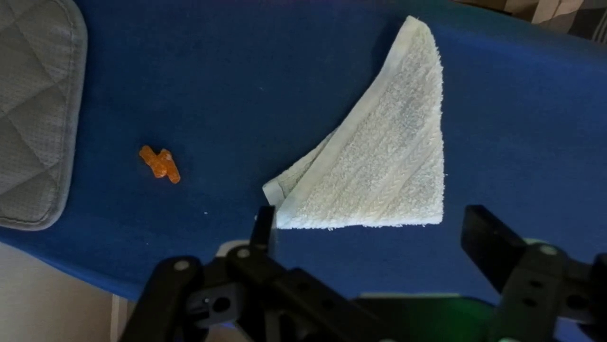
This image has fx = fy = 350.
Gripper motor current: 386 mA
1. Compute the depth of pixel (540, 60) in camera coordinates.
approximately 0.299 metres
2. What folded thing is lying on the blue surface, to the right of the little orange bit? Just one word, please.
Towel
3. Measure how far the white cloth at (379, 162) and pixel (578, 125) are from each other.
approximately 0.185 metres
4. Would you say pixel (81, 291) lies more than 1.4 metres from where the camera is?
nope
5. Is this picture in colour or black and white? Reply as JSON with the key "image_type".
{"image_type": "colour"}
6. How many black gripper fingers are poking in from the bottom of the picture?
Two fingers
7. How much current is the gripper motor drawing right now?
386 mA
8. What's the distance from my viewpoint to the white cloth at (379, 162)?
approximately 0.304 metres
